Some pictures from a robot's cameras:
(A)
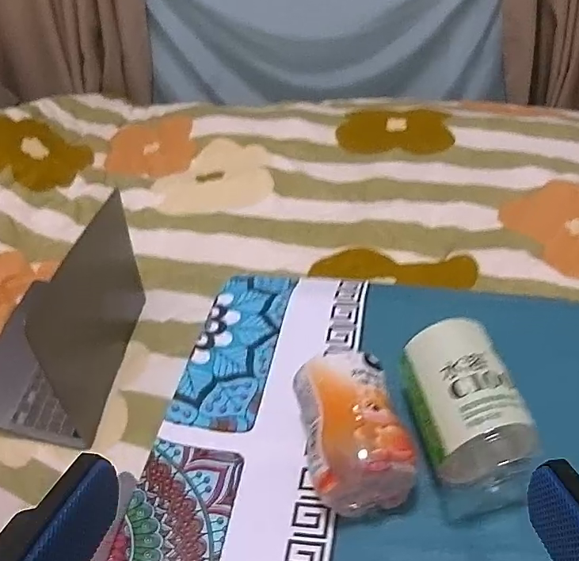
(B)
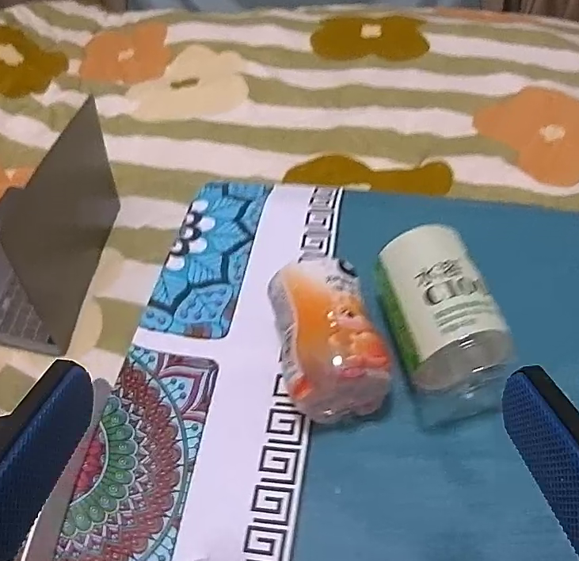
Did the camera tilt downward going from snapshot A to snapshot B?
yes

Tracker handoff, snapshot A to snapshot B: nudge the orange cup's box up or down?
up

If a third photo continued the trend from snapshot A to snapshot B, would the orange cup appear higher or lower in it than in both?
higher

